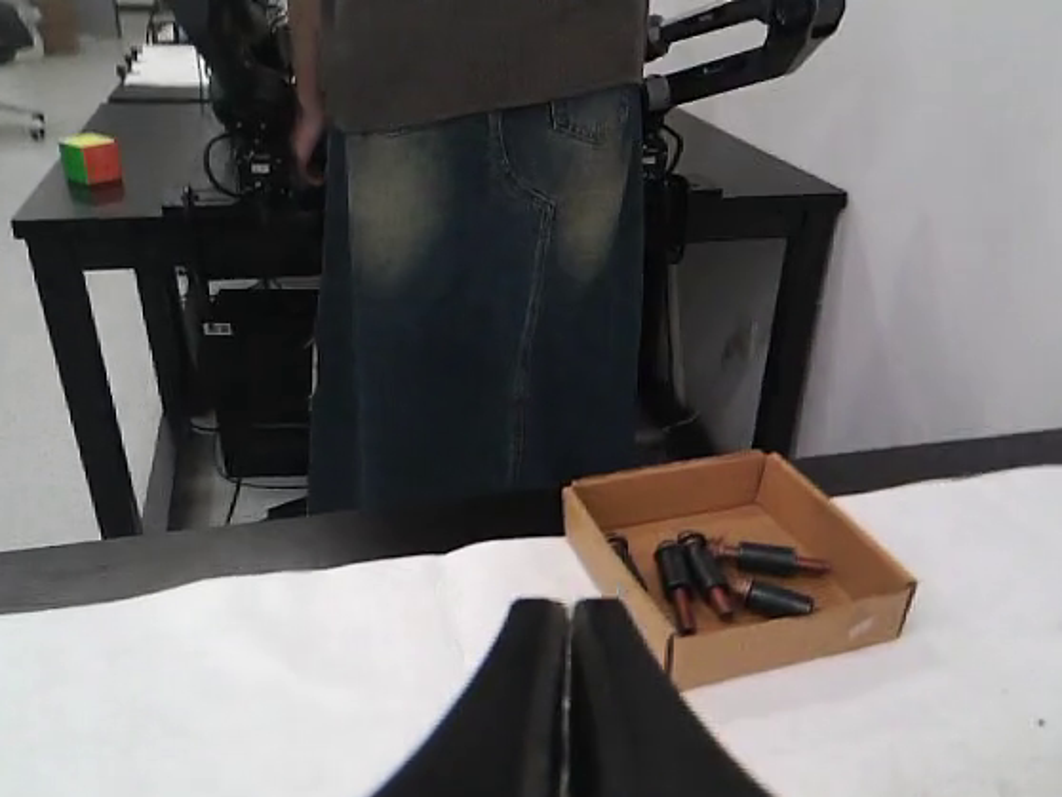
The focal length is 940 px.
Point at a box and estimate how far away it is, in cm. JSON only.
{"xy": [866, 622], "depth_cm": 51.7}
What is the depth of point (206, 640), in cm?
51.8
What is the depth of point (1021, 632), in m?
0.55
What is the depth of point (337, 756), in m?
0.45
